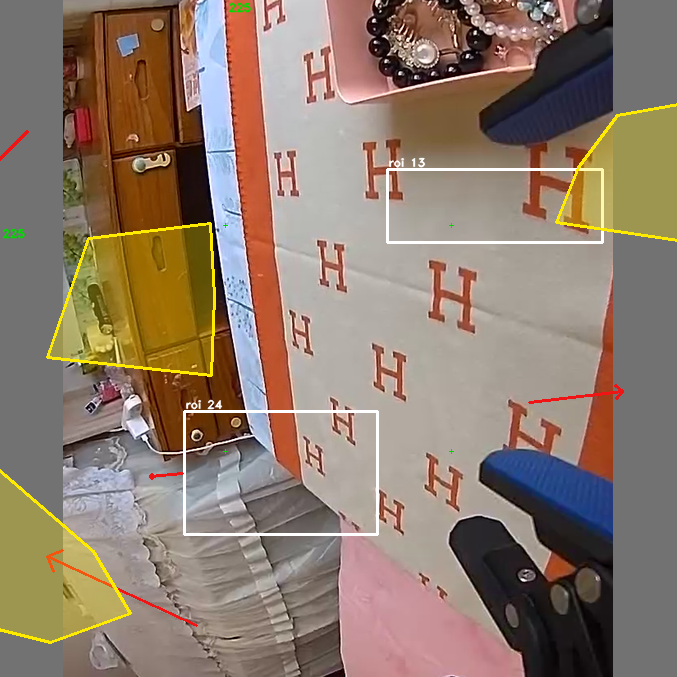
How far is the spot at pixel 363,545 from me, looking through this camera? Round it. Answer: ~90 cm
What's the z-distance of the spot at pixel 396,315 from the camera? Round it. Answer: ~40 cm
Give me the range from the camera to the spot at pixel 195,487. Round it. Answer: ~142 cm
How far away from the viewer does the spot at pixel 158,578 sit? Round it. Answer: ~150 cm
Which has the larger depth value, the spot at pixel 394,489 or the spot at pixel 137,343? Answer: The spot at pixel 137,343
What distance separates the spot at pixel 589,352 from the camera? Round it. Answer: ~26 cm
